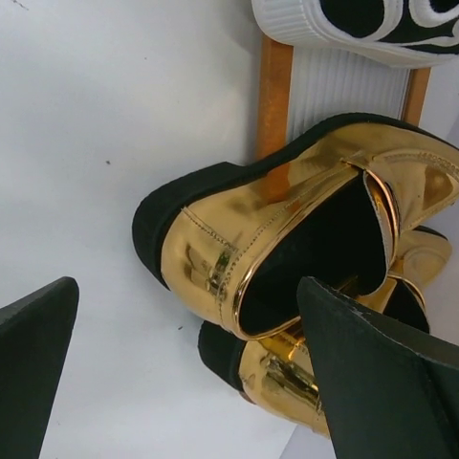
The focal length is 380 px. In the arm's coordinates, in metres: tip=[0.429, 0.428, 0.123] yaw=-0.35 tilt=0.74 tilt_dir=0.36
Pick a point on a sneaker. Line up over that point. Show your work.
Sneaker: at (413, 33)
Where the gripper would land: (95, 211)
Error right in the image ≈ 0.152 m
Error up in the image ≈ 0.096 m
Image right, in the arm's axes = (cos(yaw), sin(yaw)) = (cos(-0.35), sin(-0.35)) = (0.939, -0.343)
Image up, in the arm's axes = (-sin(yaw), cos(yaw)) = (0.343, 0.939)
Move = error right * image right + error up * image up = 0.152 * (0.939, -0.343) + 0.096 * (0.343, 0.939) = (0.176, 0.038) m
Goal = tip + move = (0.429, 0.428) + (0.176, 0.038) = (0.605, 0.466) m
Length of the move = sqrt(0.176^2 + 0.038^2) = 0.180 m
Lined up before the move (within 0.02 m)? 0.180 >= 0.02, so no
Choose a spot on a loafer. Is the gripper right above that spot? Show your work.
Loafer: at (230, 246)
Where the gripper would land: (95, 211)
Error right in the image ≈ 0.042 m
Error up in the image ≈ -0.005 m
Image right, in the arm's axes = (cos(yaw), sin(yaw)) = (cos(-0.35), sin(-0.35)) = (0.939, -0.343)
Image up, in the arm's axes = (-sin(yaw), cos(yaw)) = (0.343, 0.939)
Move = error right * image right + error up * image up = 0.042 * (0.939, -0.343) + (-0.005) * (0.343, 0.939) = (0.038, -0.019) m
Goal = tip + move = (0.429, 0.428) + (0.038, -0.019) = (0.467, 0.409) m
Length of the move = sqrt(0.038^2 + (-0.019)^2) = 0.042 m
Lined up (within 0.02 m)? 0.042 >= 0.02, so no
